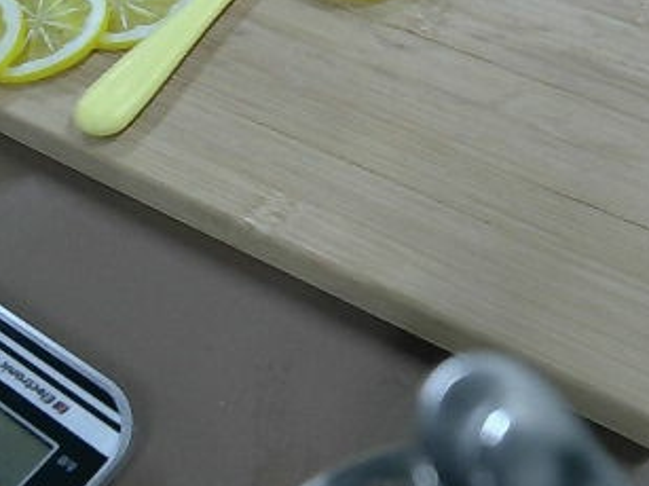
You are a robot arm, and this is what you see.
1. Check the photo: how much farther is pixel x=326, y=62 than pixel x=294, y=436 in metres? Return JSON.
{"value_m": 0.073}
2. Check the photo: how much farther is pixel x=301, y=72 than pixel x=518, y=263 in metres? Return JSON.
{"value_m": 0.057}
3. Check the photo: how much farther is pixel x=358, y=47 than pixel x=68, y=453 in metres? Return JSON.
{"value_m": 0.097}
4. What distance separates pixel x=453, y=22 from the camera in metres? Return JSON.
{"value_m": 0.378}
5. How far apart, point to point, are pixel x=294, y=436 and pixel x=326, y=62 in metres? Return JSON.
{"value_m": 0.147}
